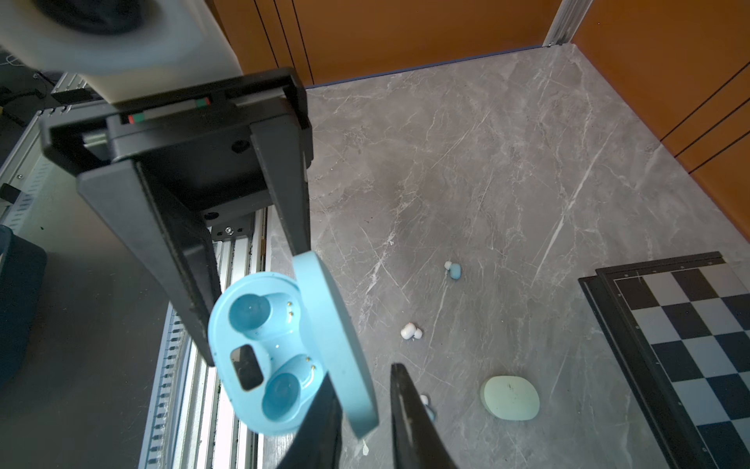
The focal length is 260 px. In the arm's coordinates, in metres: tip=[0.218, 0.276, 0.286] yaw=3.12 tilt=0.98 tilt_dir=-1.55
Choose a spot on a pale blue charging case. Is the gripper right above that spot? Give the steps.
Pale blue charging case: at (279, 319)
Where the gripper would land: (363, 376)
Offset right in the picture ≈ -0.028 m
Offset up in the picture ≈ 0.016 m
Picture right, in the arm's axes = (cos(yaw), sin(yaw)) = (cos(3.12), sin(3.12)) = (-1.000, 0.022)
Picture up, in the arm's axes = (-sin(yaw), cos(yaw)) = (-0.022, -1.000)
Move = offset right × picture right + offset up × picture up = -0.028 × (-1.000, 0.022) + 0.016 × (-0.022, -1.000) = (0.028, -0.017) m
Target = tip + move = (0.218, 0.276) + (0.028, -0.017) = (0.246, 0.259) m
Distance to move = √(0.028² + (-0.017)²) = 0.033 m
Lined up (within 0.02 m)? 0.033 ≥ 0.02, so no
